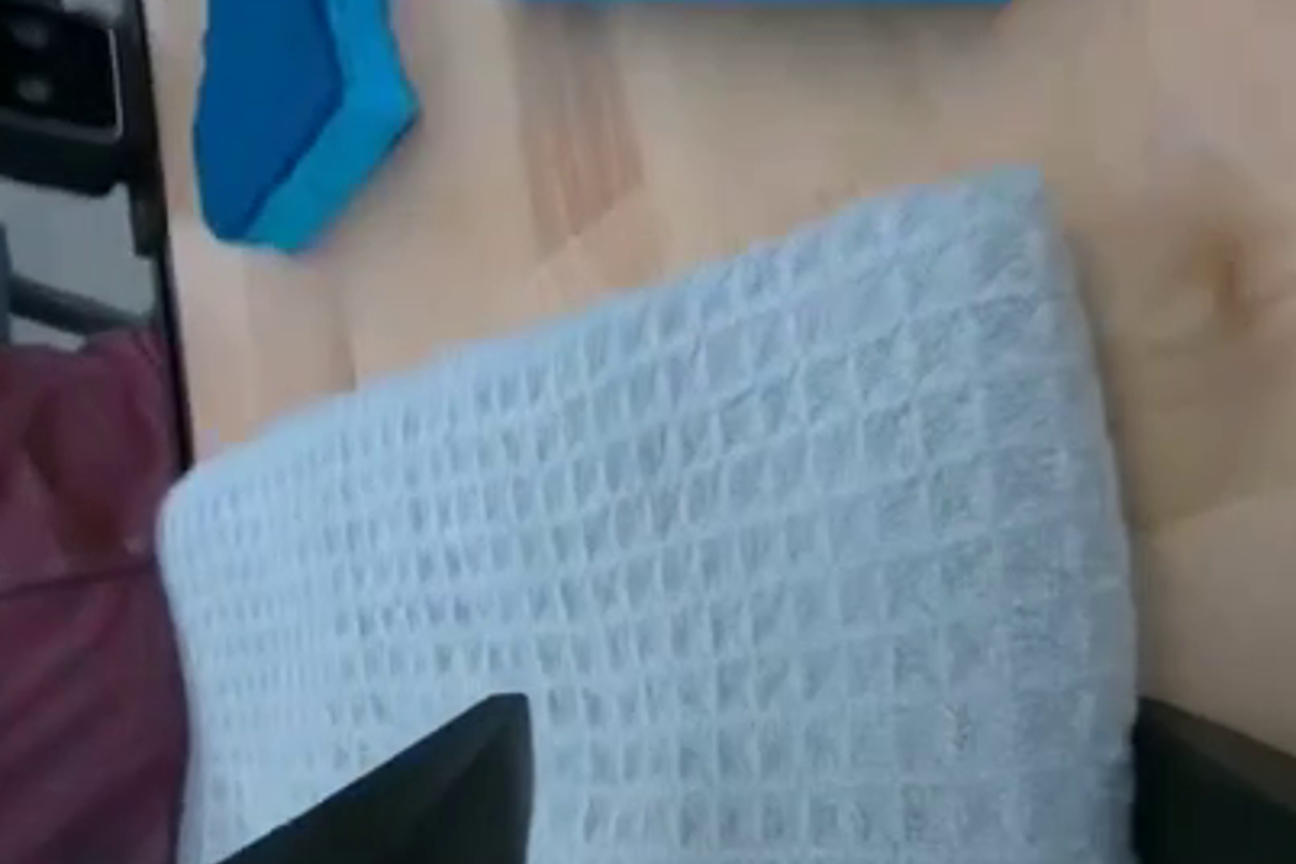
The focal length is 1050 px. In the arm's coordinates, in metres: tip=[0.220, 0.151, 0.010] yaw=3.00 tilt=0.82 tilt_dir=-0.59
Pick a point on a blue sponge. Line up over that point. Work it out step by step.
Blue sponge: pixel (307, 108)
Where the gripper would land: (867, 736)
Gap right in the picture ≈ -0.134 m
Gap up in the picture ≈ 0.104 m
Picture right, in the arm's axes = (cos(yaw), sin(yaw)) = (cos(3.00), sin(3.00)) = (-0.990, 0.141)
Picture up, in the arm's axes = (-sin(yaw), cos(yaw)) = (-0.141, -0.990)
Move = gap right * picture right + gap up * picture up = -0.134 * (-0.990, 0.141) + 0.104 * (-0.141, -0.990) = (0.118, -0.122) m
New position = tip + move = (0.220, 0.151) + (0.118, -0.122) = (0.338, 0.029) m
Length of the move = sqrt(0.118^2 + (-0.122)^2) = 0.170 m
Lined up already (within 0.02 m)? 0.170 >= 0.02, so no
